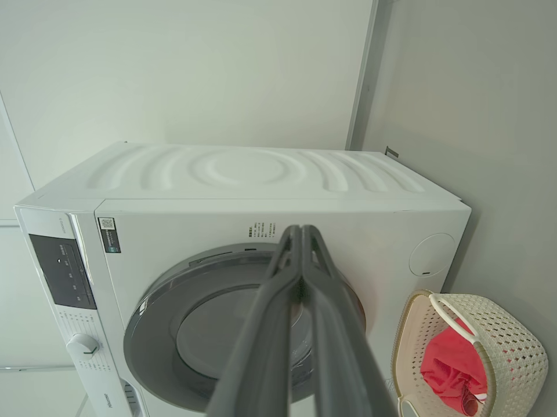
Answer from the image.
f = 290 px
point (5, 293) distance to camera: 1.101 m
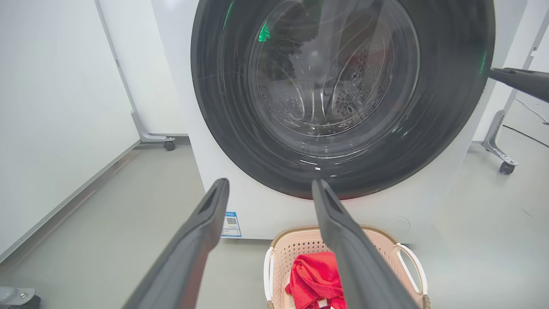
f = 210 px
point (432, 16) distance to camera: 0.272 m
